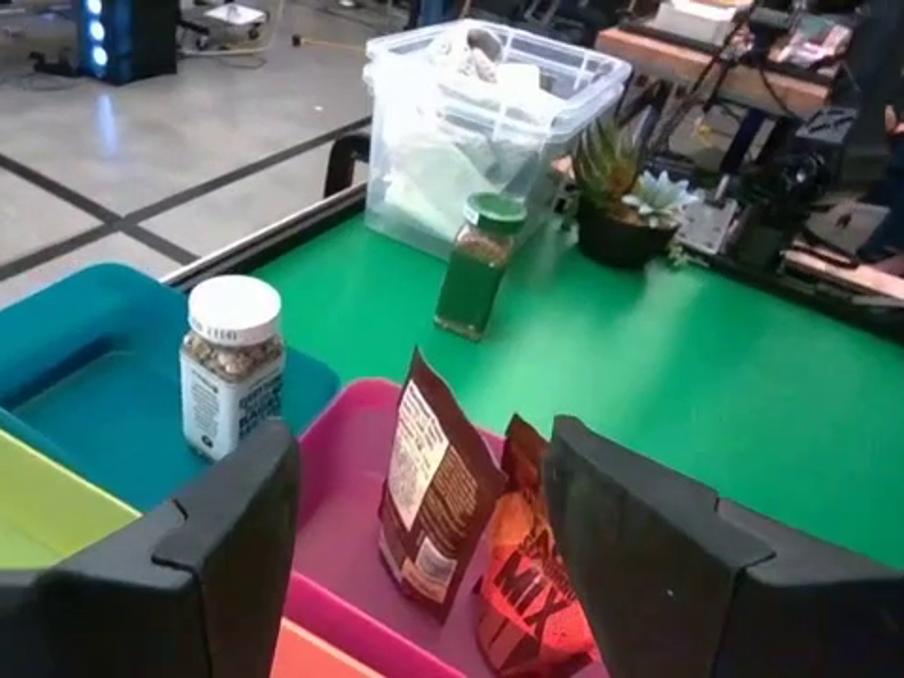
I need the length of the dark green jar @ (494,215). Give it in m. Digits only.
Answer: 0.112
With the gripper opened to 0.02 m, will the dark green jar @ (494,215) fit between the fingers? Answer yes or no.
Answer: No
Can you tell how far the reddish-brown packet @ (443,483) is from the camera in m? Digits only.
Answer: 0.256
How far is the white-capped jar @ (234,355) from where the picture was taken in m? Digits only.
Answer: 0.301
